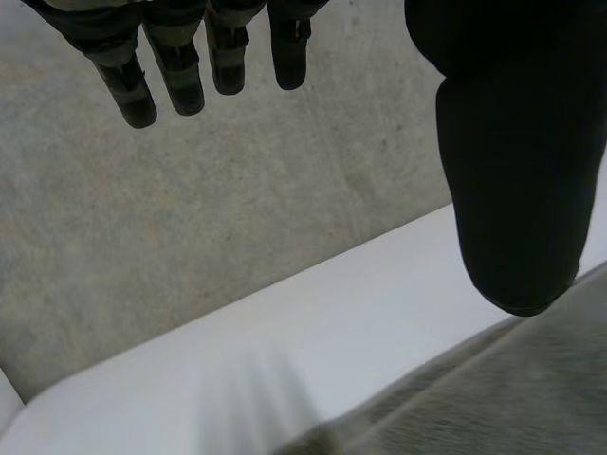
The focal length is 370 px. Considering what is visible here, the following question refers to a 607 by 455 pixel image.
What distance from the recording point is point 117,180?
0.537 m

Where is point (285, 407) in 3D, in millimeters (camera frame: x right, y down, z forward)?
(-17, 163, 343)

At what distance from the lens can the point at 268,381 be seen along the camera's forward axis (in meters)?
0.387

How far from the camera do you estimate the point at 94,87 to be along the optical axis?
0.512 metres

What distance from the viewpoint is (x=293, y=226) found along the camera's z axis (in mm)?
624

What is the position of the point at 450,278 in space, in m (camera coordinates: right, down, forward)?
(0.178, 0.058, 0.452)

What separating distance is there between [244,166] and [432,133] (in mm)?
350

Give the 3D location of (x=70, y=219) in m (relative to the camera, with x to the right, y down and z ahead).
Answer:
(-0.333, -0.016, 0.527)

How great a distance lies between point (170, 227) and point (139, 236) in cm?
4.5

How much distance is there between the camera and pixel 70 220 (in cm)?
52.7

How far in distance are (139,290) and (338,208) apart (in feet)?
1.129

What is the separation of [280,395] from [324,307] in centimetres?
15.1

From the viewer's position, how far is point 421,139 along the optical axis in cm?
67.0

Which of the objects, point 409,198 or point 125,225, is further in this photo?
point 409,198

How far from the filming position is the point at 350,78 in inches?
24.24

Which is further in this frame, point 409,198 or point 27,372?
point 409,198

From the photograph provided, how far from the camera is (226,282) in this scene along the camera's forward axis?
60.4 cm

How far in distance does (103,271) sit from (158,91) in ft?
0.908

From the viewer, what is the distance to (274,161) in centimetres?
59.9

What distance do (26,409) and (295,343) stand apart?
1.307ft
